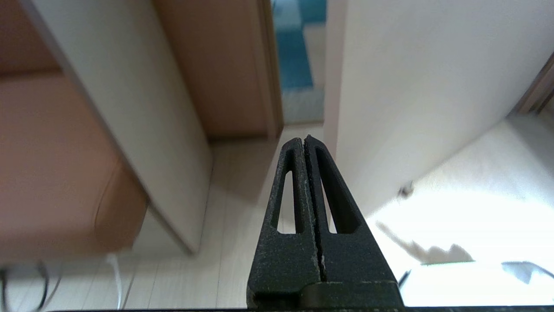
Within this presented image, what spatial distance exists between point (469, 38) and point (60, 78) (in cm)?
104.7

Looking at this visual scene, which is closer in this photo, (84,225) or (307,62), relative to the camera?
(84,225)

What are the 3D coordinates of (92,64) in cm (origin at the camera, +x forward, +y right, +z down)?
(52.2, -34.0, -16.9)

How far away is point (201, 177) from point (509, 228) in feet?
3.313

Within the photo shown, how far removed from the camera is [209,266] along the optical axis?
89.7 centimetres

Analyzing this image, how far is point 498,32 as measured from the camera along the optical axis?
0.622 m

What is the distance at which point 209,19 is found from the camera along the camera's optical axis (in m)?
0.847

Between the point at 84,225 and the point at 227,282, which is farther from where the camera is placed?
the point at 227,282

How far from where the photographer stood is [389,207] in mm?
940

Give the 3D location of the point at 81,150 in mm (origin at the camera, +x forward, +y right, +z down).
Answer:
(637, -442, -13)

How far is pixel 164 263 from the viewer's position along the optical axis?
3.009 ft

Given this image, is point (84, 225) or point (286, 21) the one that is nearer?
point (84, 225)

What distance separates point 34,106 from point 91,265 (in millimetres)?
532

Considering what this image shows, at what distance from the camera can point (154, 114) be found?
0.729 meters

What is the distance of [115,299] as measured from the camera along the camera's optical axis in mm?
870

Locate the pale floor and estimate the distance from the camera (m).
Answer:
(234,182), 1.072 m

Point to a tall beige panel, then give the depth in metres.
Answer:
(129,108), 0.624 metres

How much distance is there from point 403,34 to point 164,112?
615mm

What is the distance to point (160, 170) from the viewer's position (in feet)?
2.396
